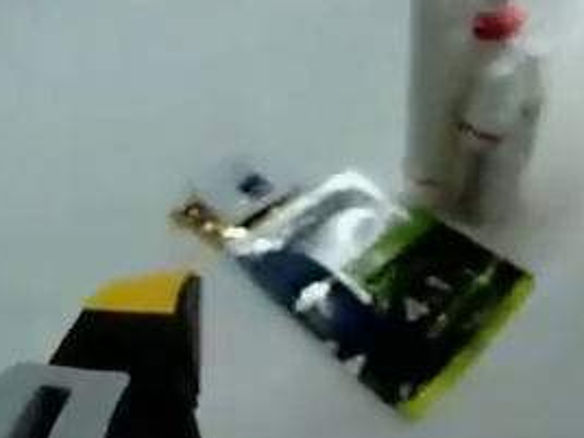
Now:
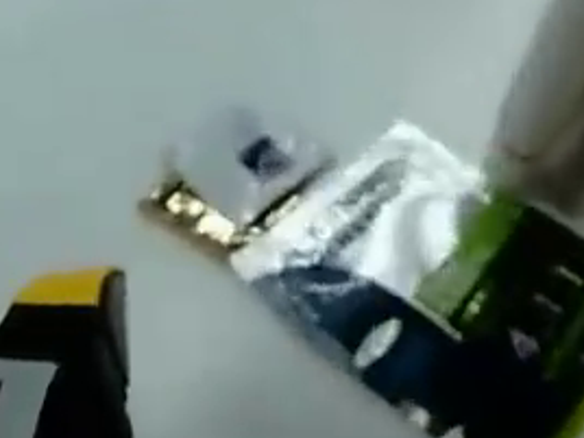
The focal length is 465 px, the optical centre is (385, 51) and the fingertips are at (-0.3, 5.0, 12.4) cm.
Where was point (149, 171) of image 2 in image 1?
[177, 192]
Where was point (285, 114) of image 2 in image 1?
[272, 160]
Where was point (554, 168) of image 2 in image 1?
[461, 191]
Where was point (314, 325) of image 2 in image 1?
[273, 284]
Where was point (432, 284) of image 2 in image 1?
[354, 265]
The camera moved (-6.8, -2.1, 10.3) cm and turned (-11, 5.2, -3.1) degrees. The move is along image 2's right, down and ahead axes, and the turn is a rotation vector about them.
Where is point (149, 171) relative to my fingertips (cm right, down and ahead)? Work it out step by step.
Same point in image 1: (177, 192)
Lens distortion: too large to triangulate
Estimated depth ≈ 20.4 cm
Right of the camera ≈ -11.7 cm
Down from the camera ≈ 6.0 cm
Offset = (right, down, depth) - fingertips = (-11.7, 6.0, 20.4) - (-0.3, 5.0, 12.4) = (-11.4, 1.0, 8.0) cm
Is that point where the fingertips would close? no
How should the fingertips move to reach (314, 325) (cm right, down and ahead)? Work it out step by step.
Same point in image 1: (273, 284)
Lens distortion: large, but it has little effect on this depth
Corrected for the turn = (273, 284) rotated by (11, -5.2, 3.1) degrees = (227, 178)
Parallax in y = 178 - 325 = -147 px
Pixels from centre = 178 - 51 = 127 px
Depth = (focal length × move down - pixels from centre × move ahead) / parallax = (465 × (-2.1) - 127 × 10.3) / (-147) = (-976.5 - 1308.1) / (-147) = -2284.6 / (-147) = 15.5 cm
Right of the camera ≈ -2.7 cm
Down from the camera ≈ 10.6 cm
Offset = (right, down, depth) - fingertips = (-2.7, 10.6, 15.5) - (-0.3, 5.0, 12.4) = (-2.4, 5.6, 3.1) cm
Is that point where the fingertips would close? no
